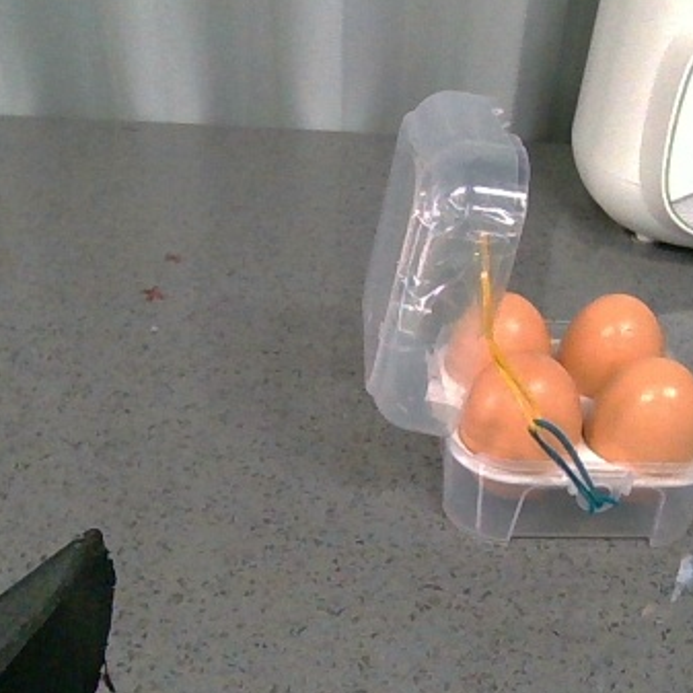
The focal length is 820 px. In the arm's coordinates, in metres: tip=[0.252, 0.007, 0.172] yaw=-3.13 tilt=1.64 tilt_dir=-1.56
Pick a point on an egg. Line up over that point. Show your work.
Egg: pixel (650, 416)
Where the gripper would land: below the picture
Offset right in the picture ≈ 0.088 m
Offset up in the picture ≈ 0.161 m
Picture right, in the arm's axes = (cos(yaw), sin(yaw)) = (cos(-3.13), sin(-3.13)) = (-1.000, -0.012)
Picture up, in the arm's axes = (-sin(yaw), cos(yaw)) = (0.012, -1.000)
Move = offset right × picture right + offset up × picture up = 0.088 × (-1.000, -0.012) + 0.161 × (0.012, -1.000) = (-0.086, -0.162) m
New position = tip + move = (0.252, 0.007) + (-0.086, -0.162) = (0.166, -0.155) m
Distance to move = √((-0.086)² + (-0.162)²) = 0.183 m
Lined up before the move (within 0.02 m)? 0.183 ≥ 0.02, so no
